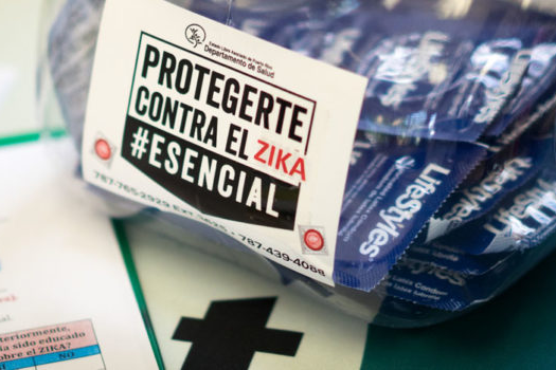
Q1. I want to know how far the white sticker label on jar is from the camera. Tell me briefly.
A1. Around 0.512 m.

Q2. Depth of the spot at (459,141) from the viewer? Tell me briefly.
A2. 0.497 m, roughly.

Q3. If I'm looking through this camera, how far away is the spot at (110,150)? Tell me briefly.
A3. I'd say 0.538 m.

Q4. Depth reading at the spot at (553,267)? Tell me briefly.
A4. It's about 0.555 m away.

